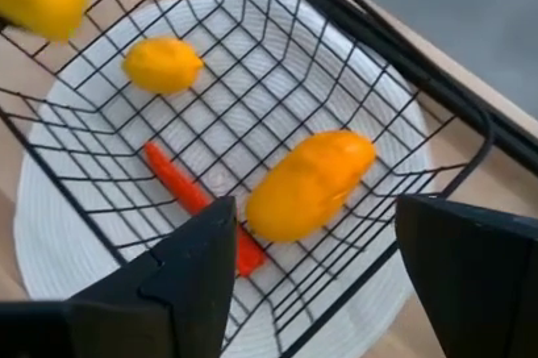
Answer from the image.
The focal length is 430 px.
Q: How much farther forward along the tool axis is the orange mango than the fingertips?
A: 193 mm
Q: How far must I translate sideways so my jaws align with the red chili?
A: Left by 86 mm
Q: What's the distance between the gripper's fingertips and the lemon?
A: 285 mm
